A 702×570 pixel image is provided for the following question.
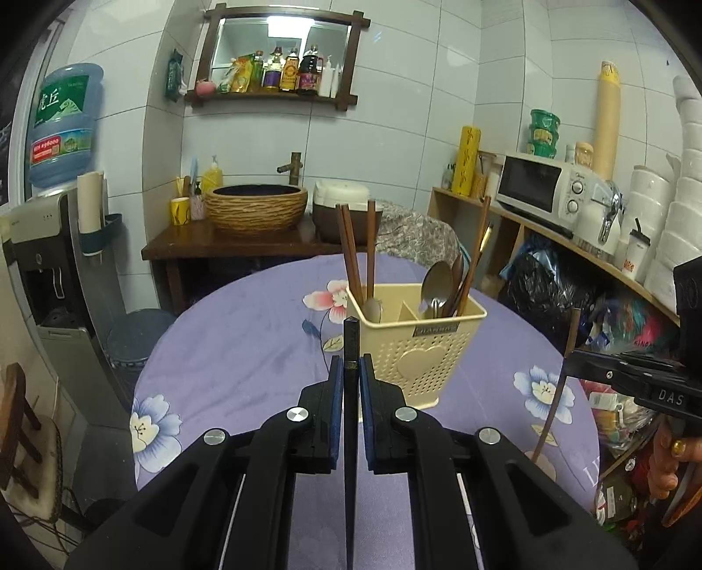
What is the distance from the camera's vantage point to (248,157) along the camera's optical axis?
1028mm

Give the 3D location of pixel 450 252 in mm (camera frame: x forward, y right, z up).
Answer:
(1000, 386, 165)

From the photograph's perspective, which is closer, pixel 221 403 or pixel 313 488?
pixel 313 488

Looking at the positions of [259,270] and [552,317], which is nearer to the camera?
[552,317]

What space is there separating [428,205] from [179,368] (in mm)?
1398

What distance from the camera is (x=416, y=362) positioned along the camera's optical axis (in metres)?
0.267

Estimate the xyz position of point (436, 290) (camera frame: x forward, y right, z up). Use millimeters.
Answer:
(301, 97, 5)

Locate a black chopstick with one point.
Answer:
[351,438]

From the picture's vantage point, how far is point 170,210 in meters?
0.892

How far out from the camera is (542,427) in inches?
11.54

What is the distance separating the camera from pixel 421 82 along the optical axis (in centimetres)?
102.2

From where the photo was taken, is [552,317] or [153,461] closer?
[153,461]

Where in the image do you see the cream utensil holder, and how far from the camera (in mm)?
[421,354], 261 mm

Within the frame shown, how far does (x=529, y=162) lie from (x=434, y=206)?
2.050ft

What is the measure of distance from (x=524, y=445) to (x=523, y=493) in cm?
33.5

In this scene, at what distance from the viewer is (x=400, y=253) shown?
0.921m

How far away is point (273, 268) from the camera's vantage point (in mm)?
611

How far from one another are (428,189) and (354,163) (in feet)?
1.437

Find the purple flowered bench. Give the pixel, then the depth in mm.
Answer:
(245, 351), 375 mm

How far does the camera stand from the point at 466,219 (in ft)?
4.472
